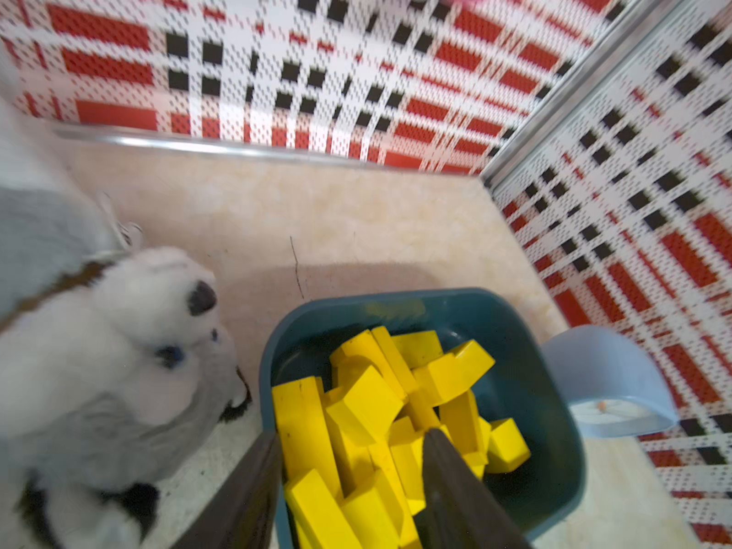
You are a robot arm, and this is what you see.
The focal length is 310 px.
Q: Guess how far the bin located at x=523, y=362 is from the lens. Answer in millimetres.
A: about 292 millimetres
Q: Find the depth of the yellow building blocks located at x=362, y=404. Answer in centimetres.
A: about 18.1 centimetres
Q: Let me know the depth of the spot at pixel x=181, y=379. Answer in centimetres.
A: about 14.2 centimetres
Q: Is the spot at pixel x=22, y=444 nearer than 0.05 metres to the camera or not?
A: nope
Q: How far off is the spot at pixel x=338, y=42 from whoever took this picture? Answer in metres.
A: about 0.328 metres
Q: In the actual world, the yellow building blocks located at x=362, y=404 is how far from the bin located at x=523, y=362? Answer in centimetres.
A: about 18.3 centimetres
